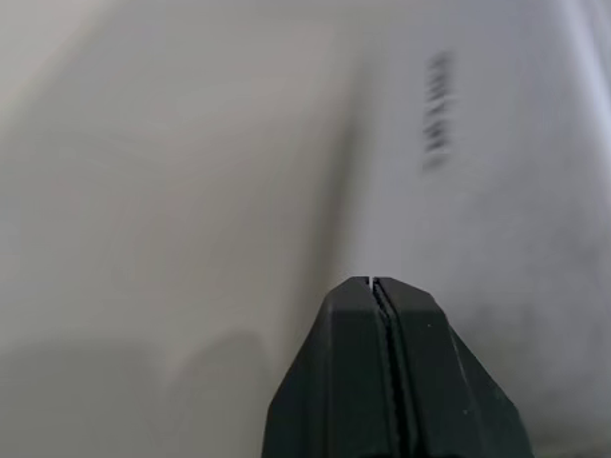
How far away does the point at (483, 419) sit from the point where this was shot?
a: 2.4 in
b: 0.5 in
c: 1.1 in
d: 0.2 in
a

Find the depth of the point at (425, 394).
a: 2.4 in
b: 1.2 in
a

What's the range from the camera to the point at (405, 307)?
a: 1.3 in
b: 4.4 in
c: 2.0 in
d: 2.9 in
d

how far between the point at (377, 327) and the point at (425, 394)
0.5 in

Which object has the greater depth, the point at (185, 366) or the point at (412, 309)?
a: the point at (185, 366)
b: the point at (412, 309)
a

